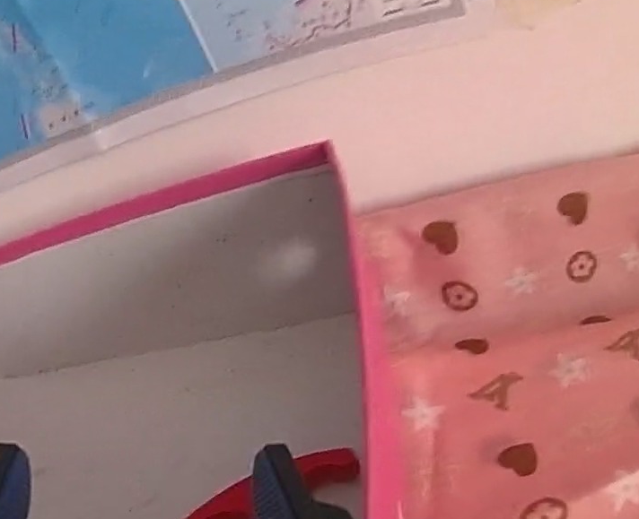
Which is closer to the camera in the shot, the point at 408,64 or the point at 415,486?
the point at 415,486

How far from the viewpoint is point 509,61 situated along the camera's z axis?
26.3 cm

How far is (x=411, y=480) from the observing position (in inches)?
8.99

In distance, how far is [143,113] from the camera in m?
0.277

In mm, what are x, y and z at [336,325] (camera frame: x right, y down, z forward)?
(10, 36, 308)

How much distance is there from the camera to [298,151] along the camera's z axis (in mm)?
252

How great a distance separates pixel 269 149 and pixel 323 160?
0.170 ft

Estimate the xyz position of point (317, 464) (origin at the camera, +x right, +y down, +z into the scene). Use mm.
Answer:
(2, 85, 221)

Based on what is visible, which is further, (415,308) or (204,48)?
(415,308)

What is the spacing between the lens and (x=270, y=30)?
0.839 ft

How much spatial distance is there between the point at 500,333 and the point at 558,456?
0.087 meters

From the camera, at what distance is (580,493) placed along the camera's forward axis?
19.6 centimetres

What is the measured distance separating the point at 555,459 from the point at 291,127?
0.205m

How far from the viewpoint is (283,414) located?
26.9 centimetres

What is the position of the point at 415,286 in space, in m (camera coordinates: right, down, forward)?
(0.053, 0.014, 0.301)

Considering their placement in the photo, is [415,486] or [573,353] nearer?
[415,486]

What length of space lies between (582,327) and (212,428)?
0.208 m

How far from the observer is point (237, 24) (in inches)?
9.97

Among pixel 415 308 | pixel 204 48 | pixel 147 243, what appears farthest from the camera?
pixel 415 308

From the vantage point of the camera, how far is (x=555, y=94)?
0.889ft

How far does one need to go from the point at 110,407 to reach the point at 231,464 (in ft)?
0.323

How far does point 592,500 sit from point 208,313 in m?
0.227

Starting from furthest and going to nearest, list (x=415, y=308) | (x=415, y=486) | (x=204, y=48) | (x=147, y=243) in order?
1. (x=415, y=308)
2. (x=147, y=243)
3. (x=204, y=48)
4. (x=415, y=486)
